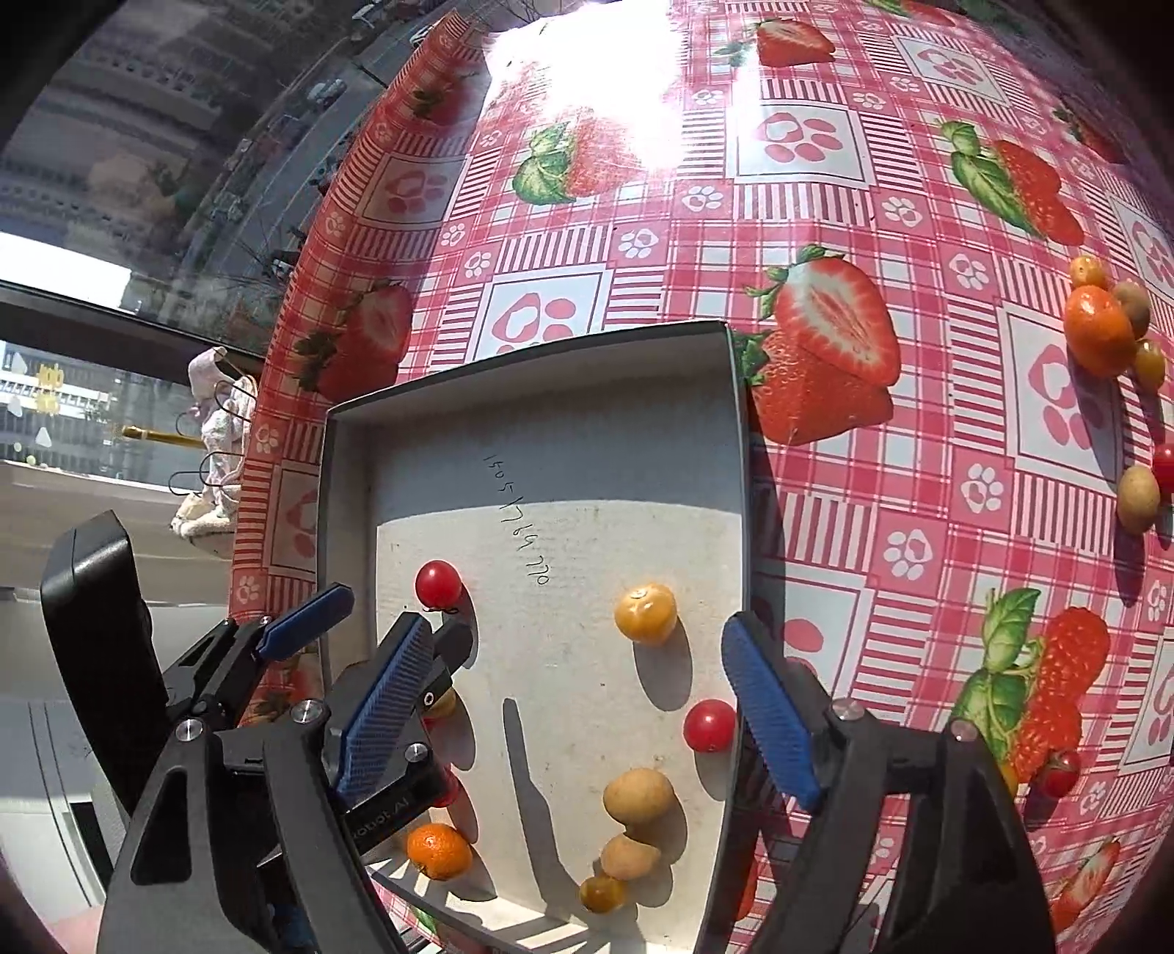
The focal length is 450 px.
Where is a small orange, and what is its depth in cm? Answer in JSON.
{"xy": [438, 849], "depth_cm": 17.7}
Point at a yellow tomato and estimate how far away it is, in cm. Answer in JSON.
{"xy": [644, 611], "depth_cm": 15.3}
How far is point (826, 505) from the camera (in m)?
0.144
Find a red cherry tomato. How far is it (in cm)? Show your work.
Location: (438, 582)
Edge pixels: (414, 582), (464, 589)
Apparent size = √((464 − 414)² + (589 − 582)²) = 50 px
Physical size ≈ 2.3 cm
Distance from the camera = focal length × physical size / apparent size = 450 × 2.3 / 50 = 20.7 cm
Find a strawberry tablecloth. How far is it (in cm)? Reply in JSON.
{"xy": [806, 184], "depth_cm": 15.0}
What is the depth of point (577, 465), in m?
0.184
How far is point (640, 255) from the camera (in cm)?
18.6
